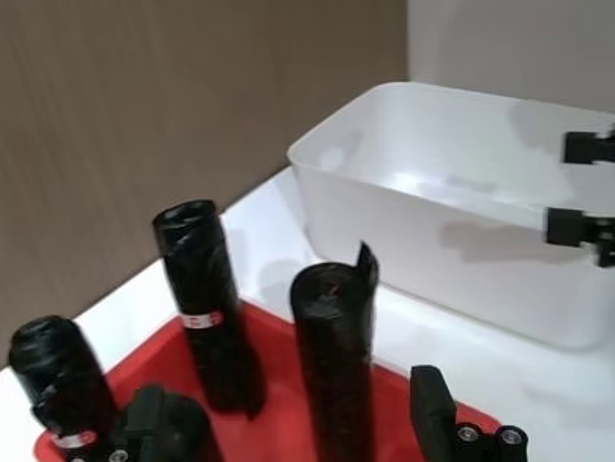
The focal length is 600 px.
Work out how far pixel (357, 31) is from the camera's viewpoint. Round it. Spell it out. seventy-nine centimetres
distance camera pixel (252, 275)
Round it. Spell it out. sixty centimetres
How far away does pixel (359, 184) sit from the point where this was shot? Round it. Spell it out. fifty centimetres
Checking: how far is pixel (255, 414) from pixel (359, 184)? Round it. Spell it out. twenty centimetres
